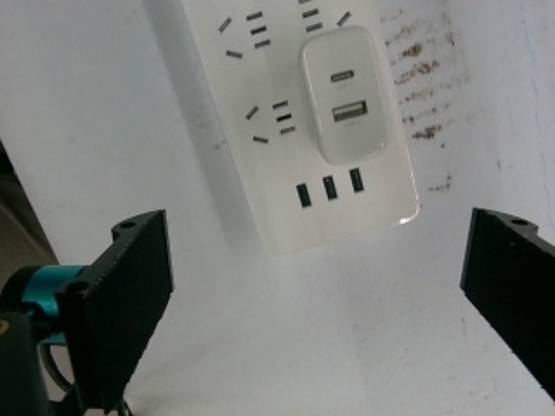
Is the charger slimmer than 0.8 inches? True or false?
False
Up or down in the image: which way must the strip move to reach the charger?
up
